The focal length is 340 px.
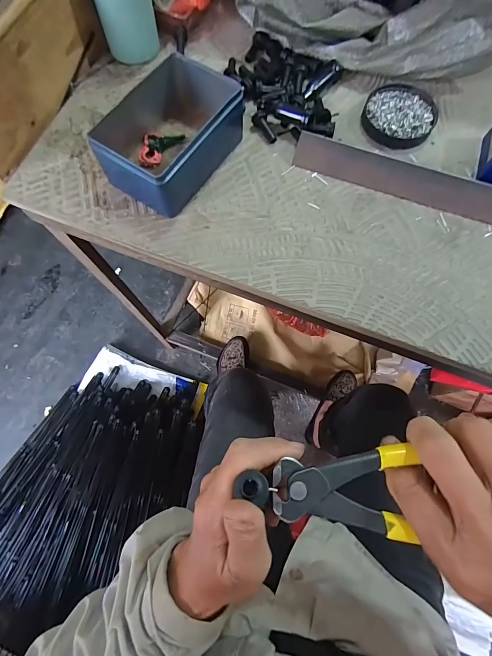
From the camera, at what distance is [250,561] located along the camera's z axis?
183 mm

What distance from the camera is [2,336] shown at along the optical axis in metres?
1.21

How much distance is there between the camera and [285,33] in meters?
0.44

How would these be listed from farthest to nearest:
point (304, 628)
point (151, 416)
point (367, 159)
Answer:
1. point (151, 416)
2. point (367, 159)
3. point (304, 628)

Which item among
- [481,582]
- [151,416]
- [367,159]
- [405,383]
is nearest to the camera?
[481,582]

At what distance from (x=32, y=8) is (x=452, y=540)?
55.3 centimetres

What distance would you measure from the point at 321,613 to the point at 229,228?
0.39m

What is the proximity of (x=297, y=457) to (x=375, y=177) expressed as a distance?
0.32 m

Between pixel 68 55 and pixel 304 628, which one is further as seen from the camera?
pixel 68 55

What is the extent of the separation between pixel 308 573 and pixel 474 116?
583 millimetres

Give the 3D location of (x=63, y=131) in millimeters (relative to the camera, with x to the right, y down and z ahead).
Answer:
(-219, -236, 403)

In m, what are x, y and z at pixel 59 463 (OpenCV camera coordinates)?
(-0.546, 0.398, 0.984)

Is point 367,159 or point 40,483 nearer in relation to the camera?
point 367,159

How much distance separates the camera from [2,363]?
3.889ft

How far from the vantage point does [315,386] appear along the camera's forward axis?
94.9cm

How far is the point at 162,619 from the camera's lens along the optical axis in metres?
0.22

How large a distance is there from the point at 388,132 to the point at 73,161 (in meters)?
0.37

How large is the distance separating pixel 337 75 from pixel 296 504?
1.611 ft

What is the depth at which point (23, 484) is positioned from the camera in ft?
3.33

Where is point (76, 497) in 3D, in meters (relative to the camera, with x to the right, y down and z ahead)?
(-0.443, 0.443, 0.878)

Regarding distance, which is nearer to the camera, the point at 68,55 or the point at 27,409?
the point at 68,55

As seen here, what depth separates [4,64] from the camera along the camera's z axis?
1.088ft

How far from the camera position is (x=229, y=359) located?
0.96 m
